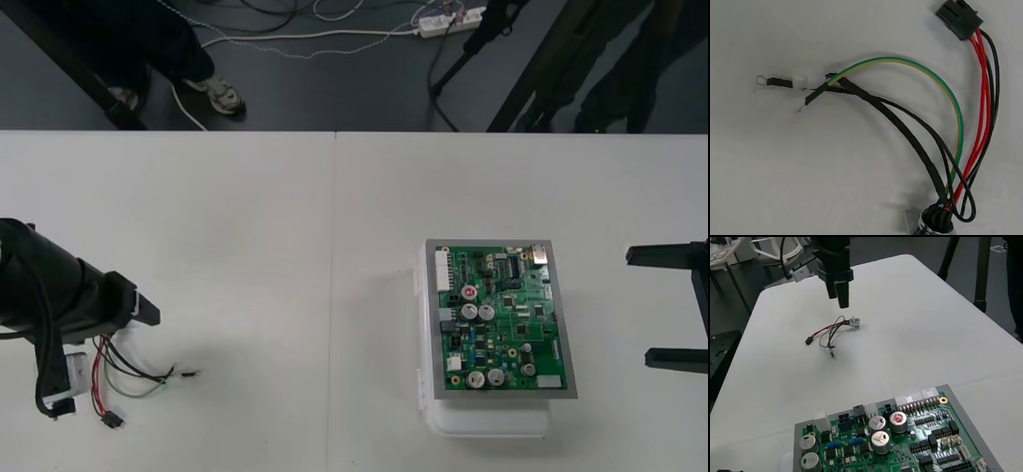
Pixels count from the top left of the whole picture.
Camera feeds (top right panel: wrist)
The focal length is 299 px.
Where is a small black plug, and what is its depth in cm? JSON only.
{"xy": [959, 16], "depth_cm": 18.7}
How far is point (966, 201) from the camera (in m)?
0.214
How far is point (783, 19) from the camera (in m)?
0.201
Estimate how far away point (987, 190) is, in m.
0.211
